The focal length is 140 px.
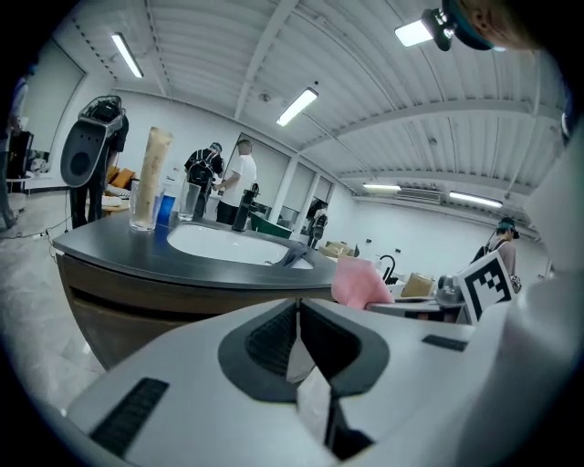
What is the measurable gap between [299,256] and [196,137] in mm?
3802

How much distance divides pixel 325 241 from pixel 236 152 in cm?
400.4

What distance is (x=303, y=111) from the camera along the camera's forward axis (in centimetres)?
200.8

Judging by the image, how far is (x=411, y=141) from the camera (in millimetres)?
1766

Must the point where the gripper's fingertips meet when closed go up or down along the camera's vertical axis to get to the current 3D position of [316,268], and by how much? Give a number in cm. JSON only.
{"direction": "down", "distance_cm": 5.8}

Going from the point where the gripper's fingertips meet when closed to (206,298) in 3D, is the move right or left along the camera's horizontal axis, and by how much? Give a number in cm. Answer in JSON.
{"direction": "left", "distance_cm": 14.6}

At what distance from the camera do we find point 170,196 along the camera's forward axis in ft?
1.056

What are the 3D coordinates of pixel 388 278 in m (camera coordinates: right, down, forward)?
(0.956, 0.462, 1.224)

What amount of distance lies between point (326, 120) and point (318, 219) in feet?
8.949

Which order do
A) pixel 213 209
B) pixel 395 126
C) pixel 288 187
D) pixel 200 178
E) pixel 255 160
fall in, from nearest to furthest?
pixel 200 178 < pixel 395 126 < pixel 213 209 < pixel 255 160 < pixel 288 187

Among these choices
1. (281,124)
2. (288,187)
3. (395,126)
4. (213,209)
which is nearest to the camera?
(395,126)

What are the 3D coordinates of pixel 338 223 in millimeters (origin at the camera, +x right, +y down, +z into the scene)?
(1692, -370, 5147)

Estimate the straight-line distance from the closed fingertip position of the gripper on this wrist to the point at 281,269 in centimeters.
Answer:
22.3

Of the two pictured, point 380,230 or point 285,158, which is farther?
point 380,230

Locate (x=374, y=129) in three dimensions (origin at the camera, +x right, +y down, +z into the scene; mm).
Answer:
(1452, -1890, 1964)

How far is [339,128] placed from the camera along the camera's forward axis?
2318 mm

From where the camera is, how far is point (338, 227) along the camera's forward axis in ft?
16.926

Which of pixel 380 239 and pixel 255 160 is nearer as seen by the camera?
pixel 255 160

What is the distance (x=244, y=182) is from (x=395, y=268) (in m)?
4.679

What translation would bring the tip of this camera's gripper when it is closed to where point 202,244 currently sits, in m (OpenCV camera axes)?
(-0.261, -0.022, 0.228)

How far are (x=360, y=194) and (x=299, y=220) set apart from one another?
9.075 ft

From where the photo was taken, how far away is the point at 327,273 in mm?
422

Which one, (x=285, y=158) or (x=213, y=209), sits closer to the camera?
(x=213, y=209)

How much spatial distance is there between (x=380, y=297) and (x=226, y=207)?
1933mm

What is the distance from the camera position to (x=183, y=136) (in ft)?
7.486

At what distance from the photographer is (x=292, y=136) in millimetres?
3216

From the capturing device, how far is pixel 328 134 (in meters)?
2.342
